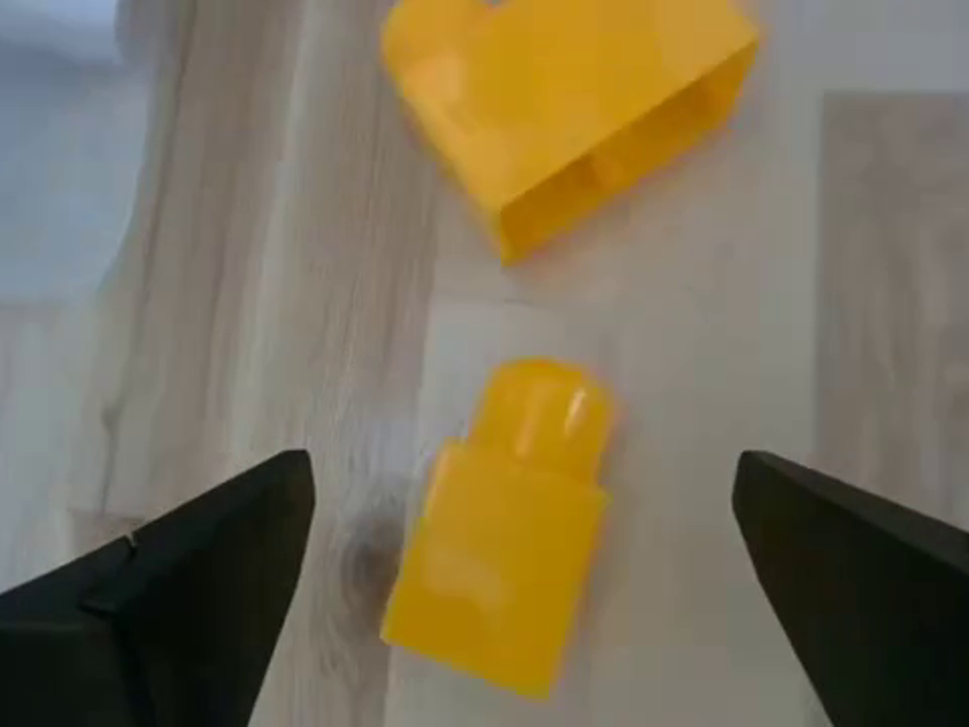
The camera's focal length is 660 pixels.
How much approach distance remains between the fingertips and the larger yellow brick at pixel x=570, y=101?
Around 0.040 m to go.

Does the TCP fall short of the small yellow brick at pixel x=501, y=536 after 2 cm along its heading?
no

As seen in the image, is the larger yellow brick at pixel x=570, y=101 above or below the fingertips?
In the image, the larger yellow brick at pixel x=570, y=101 is above the fingertips.

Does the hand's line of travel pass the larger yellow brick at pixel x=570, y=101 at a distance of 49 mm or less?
no

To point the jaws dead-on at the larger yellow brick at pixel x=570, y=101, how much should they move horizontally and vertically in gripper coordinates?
Shift 0.009 m right and 0.061 m up.

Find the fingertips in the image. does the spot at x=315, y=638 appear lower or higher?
The spot at x=315, y=638 is lower in the image.

